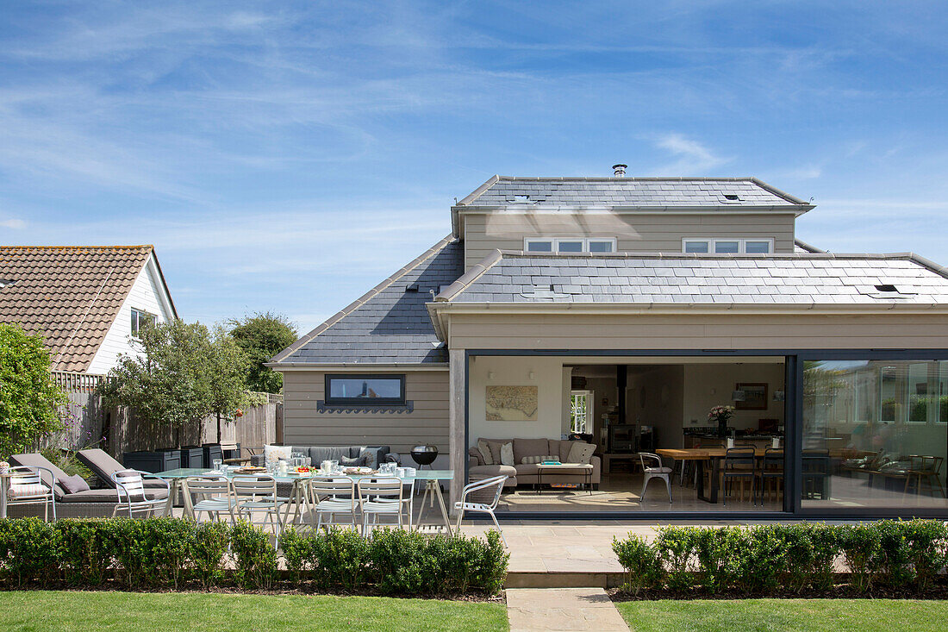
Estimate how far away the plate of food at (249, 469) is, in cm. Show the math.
Opposite edges: (233, 470), (266, 469)
Real span ≈ 38.8 cm
Span in the image = √((266 − 233)² + (470 − 469)²) = 33 px
Focal length ≈ 720 px
Distance = focal length × real span ÷ span in the image = 720 × 38.8 ÷ 33 = 846.5 cm
